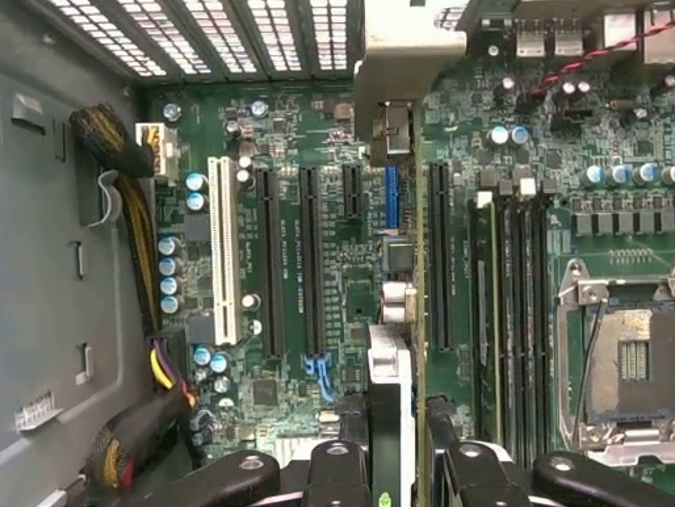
Measure the motherboard at x=288, y=380 to the gpu at x=391, y=388, straight line. Report lengths in centimetres. Answer: ~12.6 centimetres
So which is further, the motherboard at x=288, y=380 or the gpu at x=391, y=388? Answer: The motherboard sits farther back.
So how far away from us is the spot at x=209, y=246 in this picture (centimetres)? Answer: Roughly 25.1 centimetres from the viewpoint.
Tell me the depth offset from the spot at x=131, y=163 to the spot at x=540, y=45. Report lengths in centimetres. Answer: I'd say 4.0 centimetres.
Next, the distance between the spot at x=449, y=247 and the spot at x=126, y=202. Report lengths in centimetres. Answer: It comes to 14.7 centimetres.
